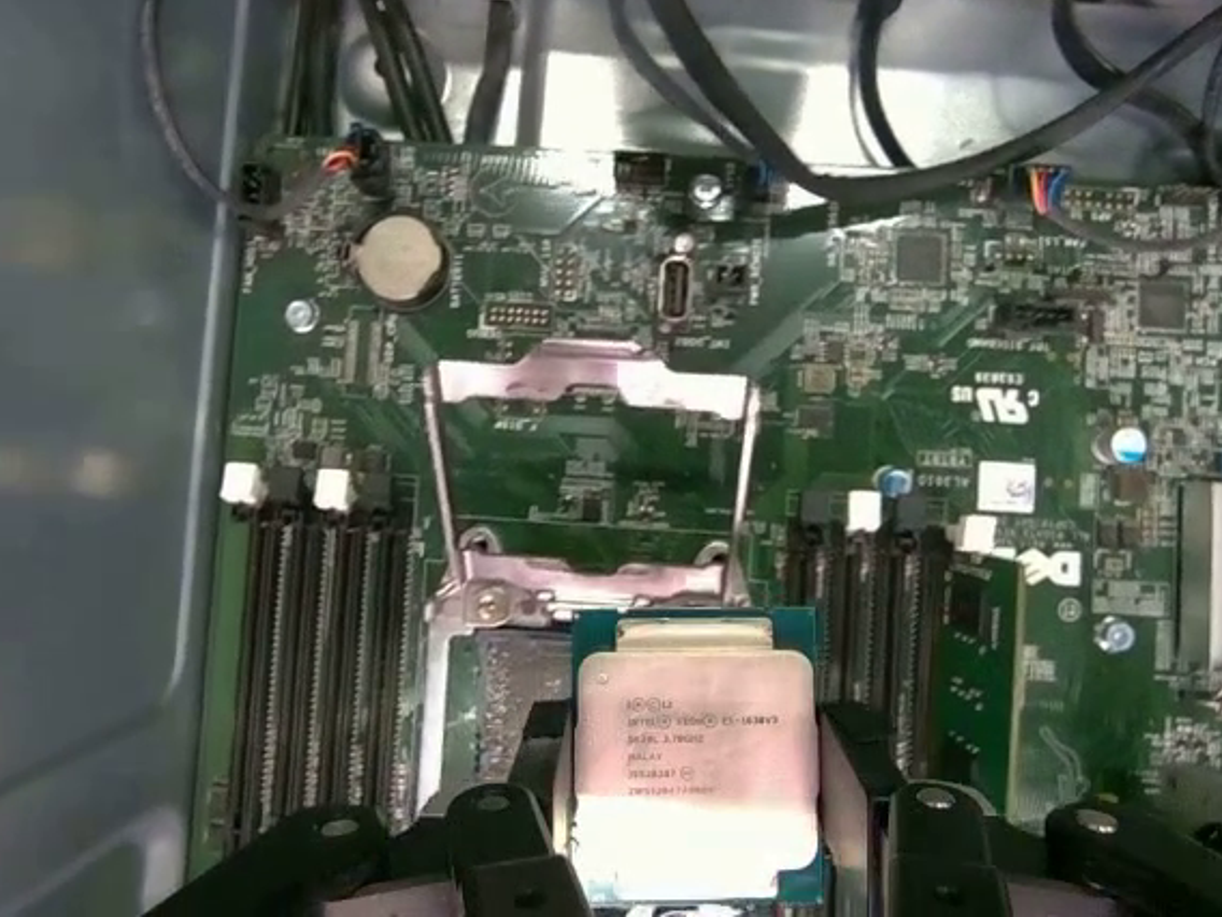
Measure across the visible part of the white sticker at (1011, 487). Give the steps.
Actual size ≈ 1.4 cm
Opposite edges: (977, 487), (1035, 487)
Size in pixels = 1035 − 977 = 58 px
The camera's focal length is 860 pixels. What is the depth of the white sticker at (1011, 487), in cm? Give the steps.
Depth = focal length × actual size / size in pixels = 860 × 1.4 / 58 = 20.8 cm
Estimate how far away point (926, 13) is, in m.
0.221
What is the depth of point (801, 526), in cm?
19.3
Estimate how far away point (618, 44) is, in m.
0.221
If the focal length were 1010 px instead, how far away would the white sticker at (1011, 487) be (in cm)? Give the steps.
Depth = focal length × actual size / size in pixels = 1010 × 1.4 / 58 = 24.4 cm
